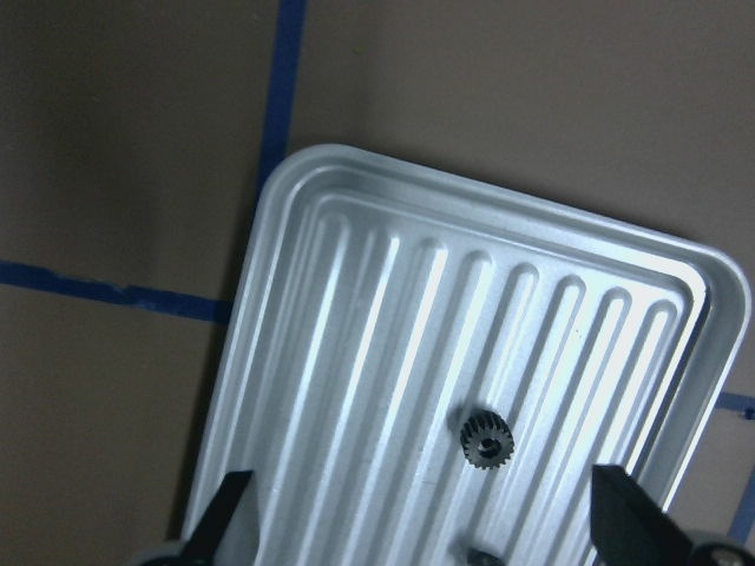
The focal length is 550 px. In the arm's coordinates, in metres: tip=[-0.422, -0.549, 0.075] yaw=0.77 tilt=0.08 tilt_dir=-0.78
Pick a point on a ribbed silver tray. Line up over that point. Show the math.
Ribbed silver tray: at (413, 297)
Spot straight below the gripper: (408, 392)
Error right in the image: about 0.002 m
Error up in the image: about 0.041 m
Image right, in the arm's axes = (cos(yaw), sin(yaw)) = (cos(0.77), sin(0.77)) = (0.718, 0.696)
Image up, in the arm's axes = (-sin(yaw), cos(yaw)) = (-0.696, 0.718)
Move = error right * image right + error up * image up = 0.002 * (0.718, 0.696) + 0.041 * (-0.696, 0.718) = (-0.027, 0.031) m
New position = tip + move = (-0.422, -0.549) + (-0.027, 0.031) = (-0.449, -0.518) m
Length of the move = sqrt((-0.027)^2 + 0.031^2) = 0.041 m
Lined up already (within 0.02 m)? 0.041 >= 0.02, so no
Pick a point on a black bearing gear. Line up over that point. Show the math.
Black bearing gear: at (486, 439)
Spot straight below the gripper: (408, 392)
Error right in the image: about 0.032 m
Error up in the image: about -0.019 m
Image right, in the arm's axes = (cos(yaw), sin(yaw)) = (cos(0.77), sin(0.77)) = (0.718, 0.696)
Image up, in the arm's axes = (-sin(yaw), cos(yaw)) = (-0.696, 0.718)
Move = error right * image right + error up * image up = 0.032 * (0.718, 0.696) + (-0.019) * (-0.696, 0.718) = (0.036, 0.009) m
New position = tip + move = (-0.422, -0.549) + (0.036, 0.009) = (-0.386, -0.540) m
Length of the move = sqrt(0.036^2 + 0.009^2) = 0.037 m
Lined up already (within 0.02 m)? 0.037 >= 0.02, so no
